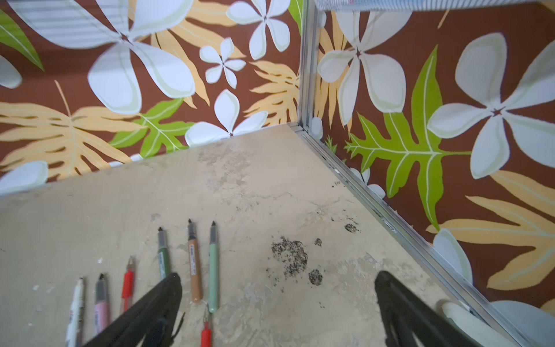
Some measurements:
What distance lies between the pens near (213,267) and the tips of the gripper? [mm] 199
